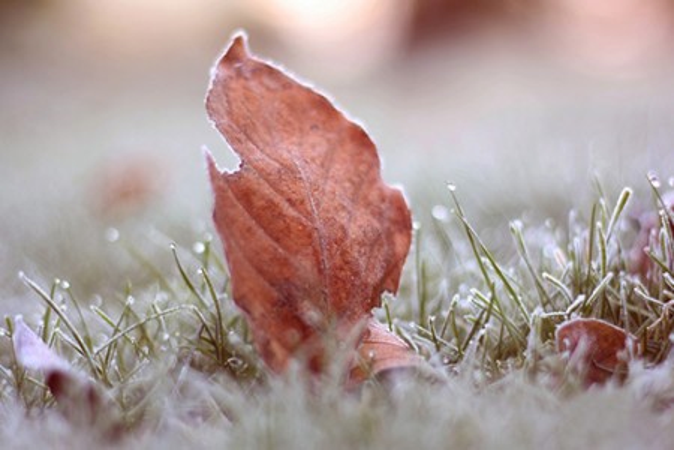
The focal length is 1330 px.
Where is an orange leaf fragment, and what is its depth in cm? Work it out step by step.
Pixel: (300, 210)
Endpoints: (240, 36), (321, 369)
Size in pixels = √((321 - 240)² + (369 - 36)²) = 343 px
True size ≈ 7.0 cm
Depth = focal length × true size / size in pixels = 1330 × 7.0 / 343 = 27.1 cm
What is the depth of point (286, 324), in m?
0.264
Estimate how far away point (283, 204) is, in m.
0.270
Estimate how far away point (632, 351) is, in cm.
26.6
